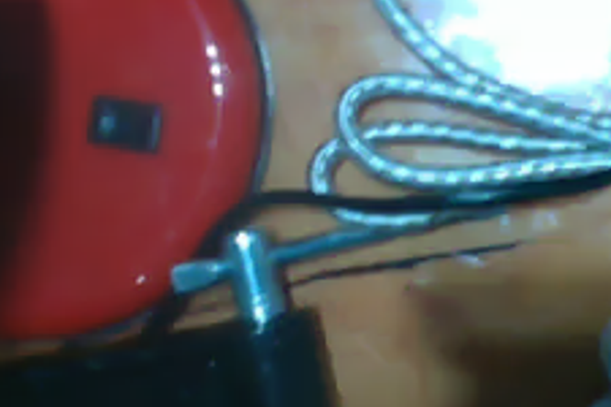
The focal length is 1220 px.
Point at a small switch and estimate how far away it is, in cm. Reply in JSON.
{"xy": [123, 120], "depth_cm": 34.4}
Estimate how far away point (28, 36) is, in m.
0.346
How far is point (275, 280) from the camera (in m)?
0.338
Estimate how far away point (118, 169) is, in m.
0.345
